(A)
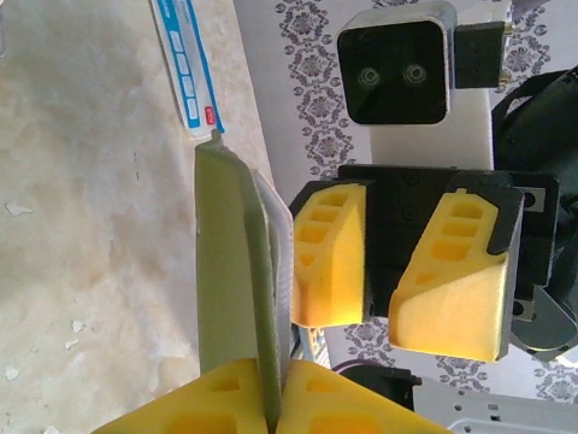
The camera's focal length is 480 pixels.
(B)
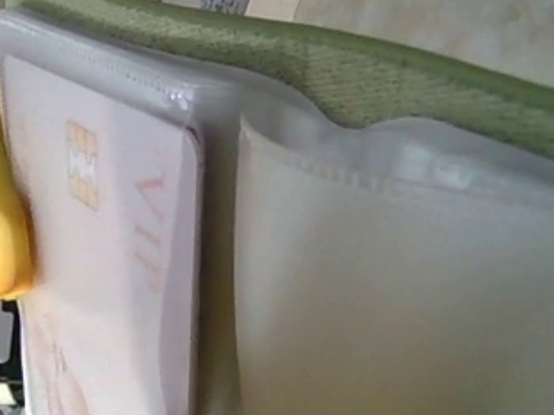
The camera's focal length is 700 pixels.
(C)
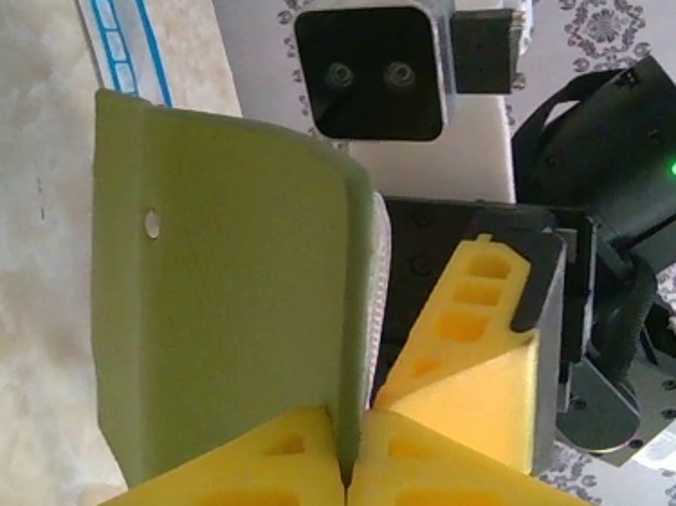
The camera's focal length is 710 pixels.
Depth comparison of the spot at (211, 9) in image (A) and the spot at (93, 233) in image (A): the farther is the spot at (211, 9) in image (A).
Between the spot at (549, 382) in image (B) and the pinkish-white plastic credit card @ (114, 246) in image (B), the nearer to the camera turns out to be the spot at (549, 382) in image (B).
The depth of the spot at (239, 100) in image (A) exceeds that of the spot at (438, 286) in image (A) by 43.7 centimeters.
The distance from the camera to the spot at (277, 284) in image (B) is 7.9 centimeters.
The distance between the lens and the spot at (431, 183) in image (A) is 19.5 centimeters.
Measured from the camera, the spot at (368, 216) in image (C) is 8.7 centimeters away.
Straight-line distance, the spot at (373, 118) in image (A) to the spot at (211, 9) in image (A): 40.6 centimeters.
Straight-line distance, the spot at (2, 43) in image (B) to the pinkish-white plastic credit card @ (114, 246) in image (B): 4.1 centimeters.
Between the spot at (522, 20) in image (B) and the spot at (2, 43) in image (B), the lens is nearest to the spot at (2, 43) in image (B).
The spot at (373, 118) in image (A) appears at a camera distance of 20.0 centimeters.
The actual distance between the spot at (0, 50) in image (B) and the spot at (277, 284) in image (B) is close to 6.4 centimeters.
